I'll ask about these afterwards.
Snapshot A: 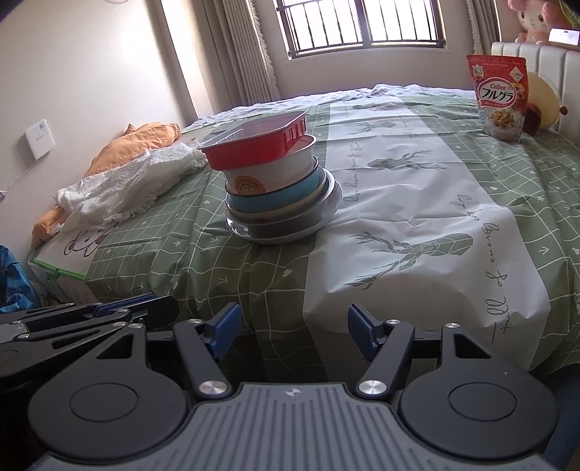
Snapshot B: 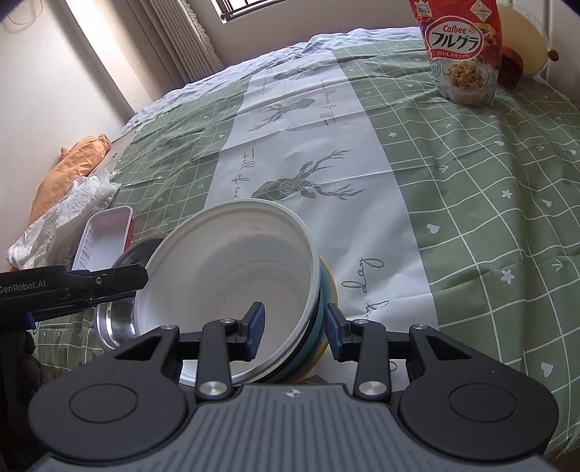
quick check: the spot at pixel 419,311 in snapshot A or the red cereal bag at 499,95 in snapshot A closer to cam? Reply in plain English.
The spot at pixel 419,311 in snapshot A.
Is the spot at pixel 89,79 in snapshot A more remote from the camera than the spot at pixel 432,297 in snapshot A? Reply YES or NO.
YES
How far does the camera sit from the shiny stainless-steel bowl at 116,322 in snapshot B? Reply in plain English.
The camera is 12.0 inches from the shiny stainless-steel bowl at 116,322 in snapshot B.
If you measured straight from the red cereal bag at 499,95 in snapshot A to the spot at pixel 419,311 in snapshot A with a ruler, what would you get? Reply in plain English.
About 27.6 inches.
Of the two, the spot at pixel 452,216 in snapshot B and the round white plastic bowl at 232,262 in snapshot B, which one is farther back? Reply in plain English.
the spot at pixel 452,216 in snapshot B
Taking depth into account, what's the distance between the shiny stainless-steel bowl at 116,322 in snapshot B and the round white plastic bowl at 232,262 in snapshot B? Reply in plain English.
Looks like 9.6 inches.
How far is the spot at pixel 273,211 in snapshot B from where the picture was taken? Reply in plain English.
The depth is 6.8 inches.
